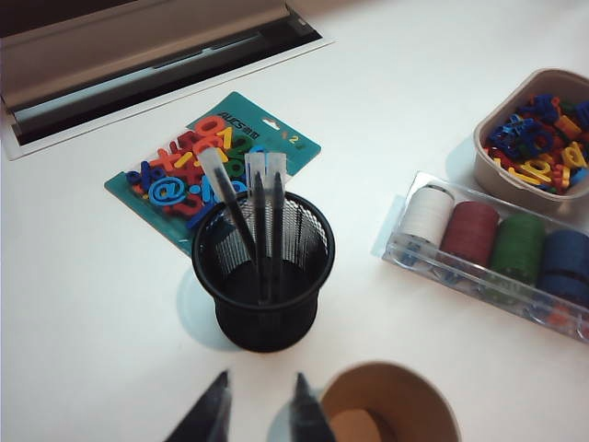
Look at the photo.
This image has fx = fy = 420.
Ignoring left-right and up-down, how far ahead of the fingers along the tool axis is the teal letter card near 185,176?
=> ~306mm
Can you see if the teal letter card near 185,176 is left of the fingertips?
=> Yes
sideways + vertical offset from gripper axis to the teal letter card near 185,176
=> Left by 106mm / down by 76mm
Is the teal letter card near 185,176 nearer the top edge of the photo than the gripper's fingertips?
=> Yes
